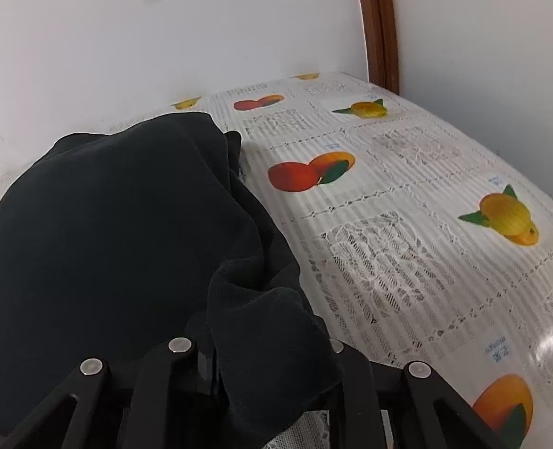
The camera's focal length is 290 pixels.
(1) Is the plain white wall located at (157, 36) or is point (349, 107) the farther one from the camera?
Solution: The plain white wall located at (157, 36) is the farther one.
